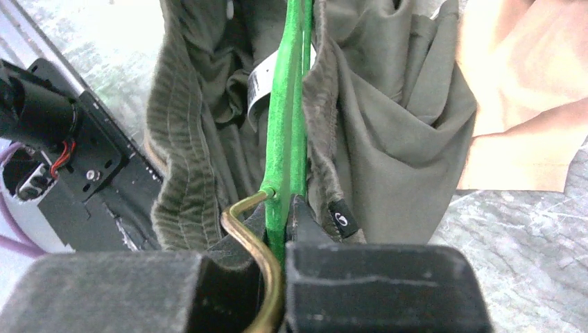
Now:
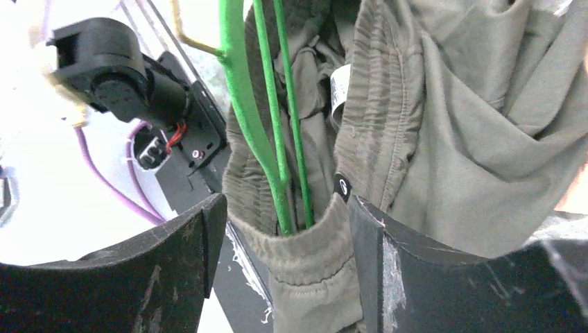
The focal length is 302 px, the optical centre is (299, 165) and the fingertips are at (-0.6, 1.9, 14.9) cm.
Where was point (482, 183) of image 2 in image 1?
[399, 173]
